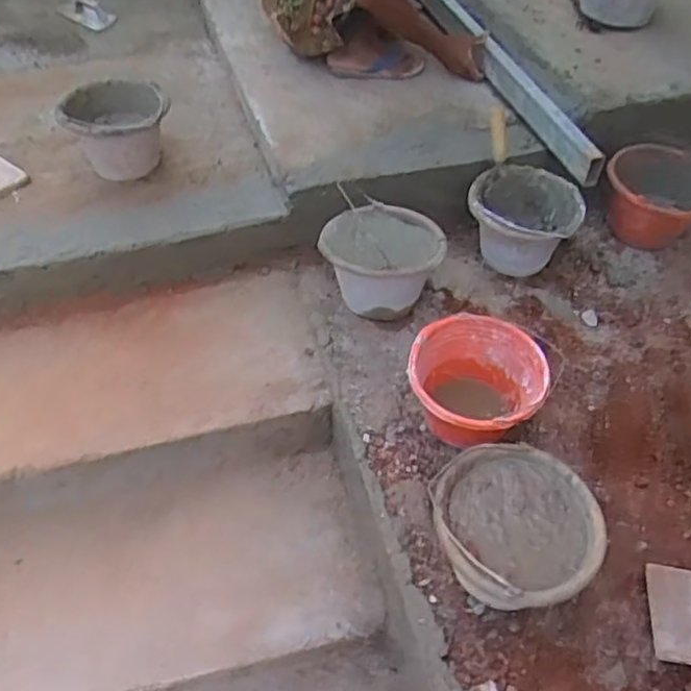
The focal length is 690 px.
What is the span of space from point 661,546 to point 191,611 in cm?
80.9

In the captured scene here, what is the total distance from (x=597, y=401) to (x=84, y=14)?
89.46 inches

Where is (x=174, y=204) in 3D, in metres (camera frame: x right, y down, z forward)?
(-0.418, -0.346, 1.710)

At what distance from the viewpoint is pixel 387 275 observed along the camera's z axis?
4.584 feet

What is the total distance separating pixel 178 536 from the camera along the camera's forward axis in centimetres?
136.4

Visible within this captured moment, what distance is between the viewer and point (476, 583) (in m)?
0.98

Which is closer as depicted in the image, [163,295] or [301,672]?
[301,672]

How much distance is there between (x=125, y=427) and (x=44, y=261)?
447 mm

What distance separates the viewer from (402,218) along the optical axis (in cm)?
152.8

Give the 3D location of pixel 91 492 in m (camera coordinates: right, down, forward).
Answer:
(-0.502, 0.290, 1.393)

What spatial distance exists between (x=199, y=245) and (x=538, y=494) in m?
0.96

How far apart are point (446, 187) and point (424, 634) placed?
100.5cm

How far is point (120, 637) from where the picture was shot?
46.18 inches

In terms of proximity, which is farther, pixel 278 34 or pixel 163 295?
pixel 278 34

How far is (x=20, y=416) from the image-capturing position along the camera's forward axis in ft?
4.64

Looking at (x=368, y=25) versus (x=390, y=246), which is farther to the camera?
(x=368, y=25)

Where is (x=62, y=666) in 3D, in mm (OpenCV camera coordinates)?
(-461, 522, 1153)

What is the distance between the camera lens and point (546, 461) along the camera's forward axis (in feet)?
3.67

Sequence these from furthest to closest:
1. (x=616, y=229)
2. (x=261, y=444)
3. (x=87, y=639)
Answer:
(x=616, y=229)
(x=261, y=444)
(x=87, y=639)

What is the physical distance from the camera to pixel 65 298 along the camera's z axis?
1.57 metres

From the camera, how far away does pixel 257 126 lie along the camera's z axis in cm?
185.9

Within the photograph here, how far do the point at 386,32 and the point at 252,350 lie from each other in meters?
1.04

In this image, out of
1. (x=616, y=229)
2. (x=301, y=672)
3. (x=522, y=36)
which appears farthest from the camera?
(x=522, y=36)
